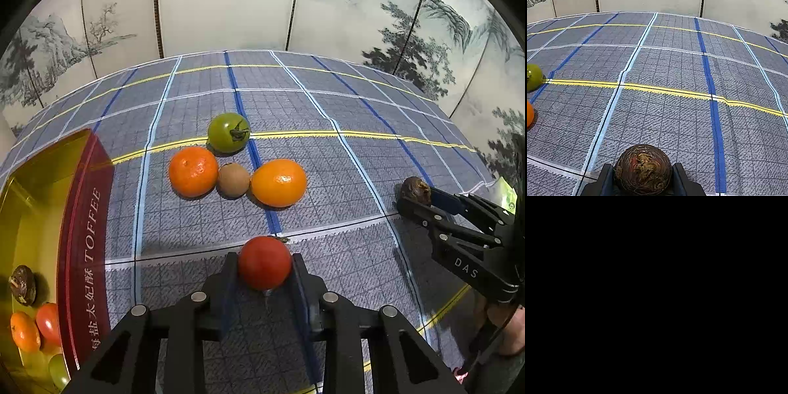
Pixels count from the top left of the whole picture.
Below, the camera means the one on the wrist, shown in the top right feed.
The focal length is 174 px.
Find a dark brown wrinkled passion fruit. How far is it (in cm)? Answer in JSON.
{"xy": [643, 171], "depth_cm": 10.2}
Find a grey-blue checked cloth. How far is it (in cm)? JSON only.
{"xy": [699, 107], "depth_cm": 16.9}
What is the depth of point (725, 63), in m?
0.229
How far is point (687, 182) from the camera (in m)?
0.093
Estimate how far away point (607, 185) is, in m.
0.096
